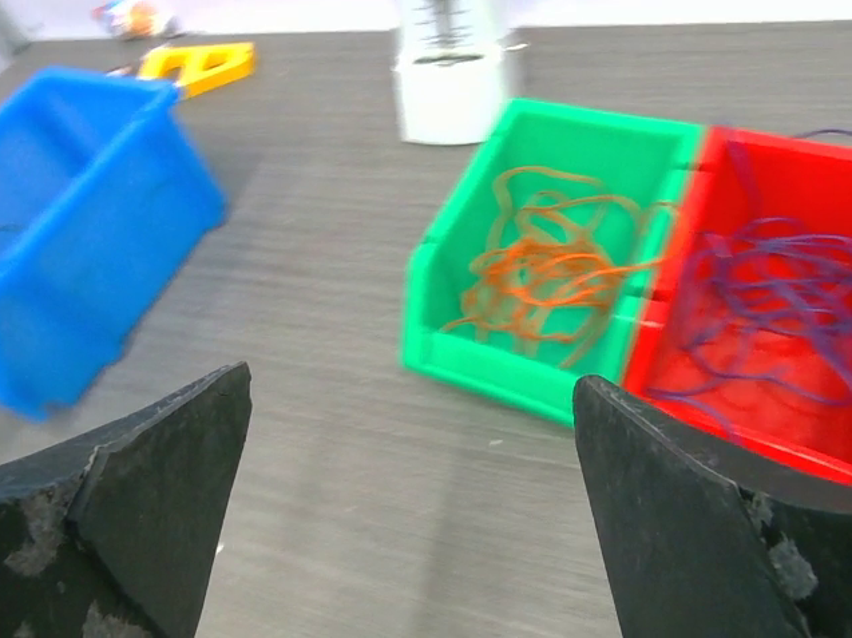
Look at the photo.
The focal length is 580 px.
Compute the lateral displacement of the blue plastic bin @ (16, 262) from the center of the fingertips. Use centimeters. 23.0 centimeters to the left.
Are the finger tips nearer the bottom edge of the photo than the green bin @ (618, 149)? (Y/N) Y.
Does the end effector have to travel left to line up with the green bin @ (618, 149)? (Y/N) N.
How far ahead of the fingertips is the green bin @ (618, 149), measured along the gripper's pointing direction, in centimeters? About 22.5 centimeters.
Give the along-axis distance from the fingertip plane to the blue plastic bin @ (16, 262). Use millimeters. About 153 millimeters.
